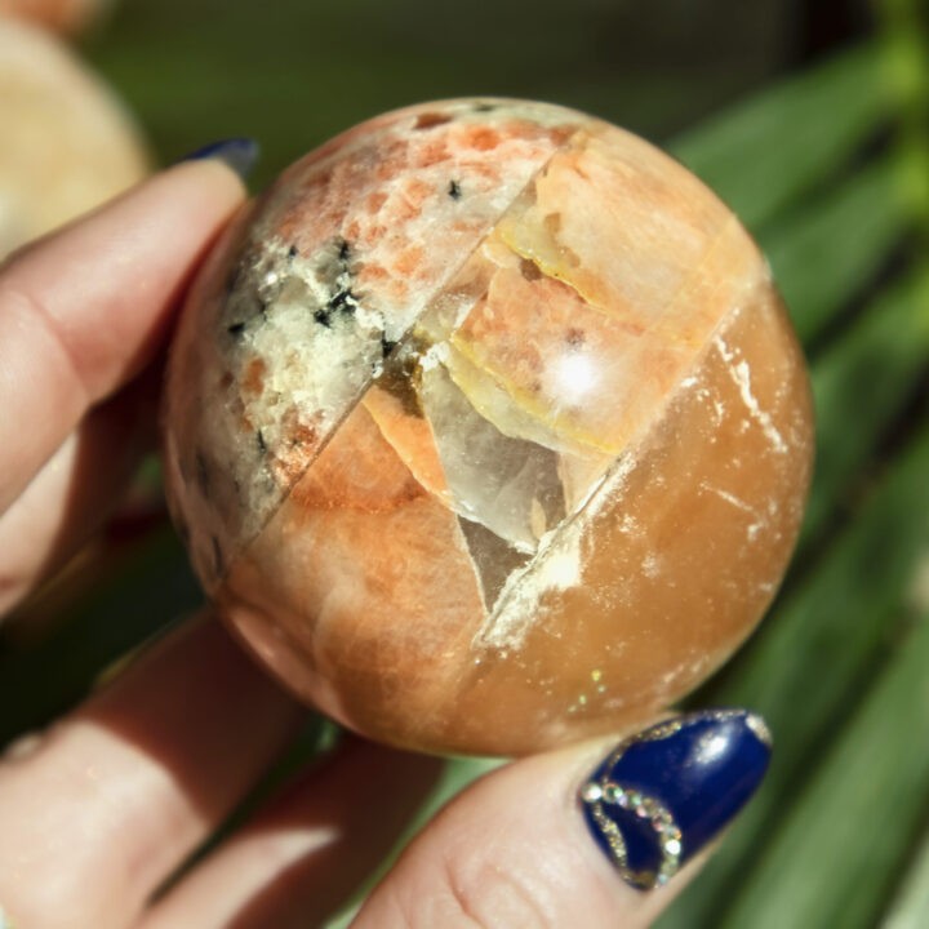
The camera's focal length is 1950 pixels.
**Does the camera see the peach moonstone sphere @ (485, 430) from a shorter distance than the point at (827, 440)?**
yes

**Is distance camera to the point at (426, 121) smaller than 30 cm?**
yes

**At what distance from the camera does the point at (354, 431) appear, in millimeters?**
From the viewpoint of this photo, the point at (354, 431) is 174 mm away.

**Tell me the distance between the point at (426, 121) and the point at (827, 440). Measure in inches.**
Going straight from the point at (426, 121) to the point at (827, 440) covers 4 in.

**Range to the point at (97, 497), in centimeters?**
From the viewpoint of this photo, the point at (97, 497) is 23 cm away.

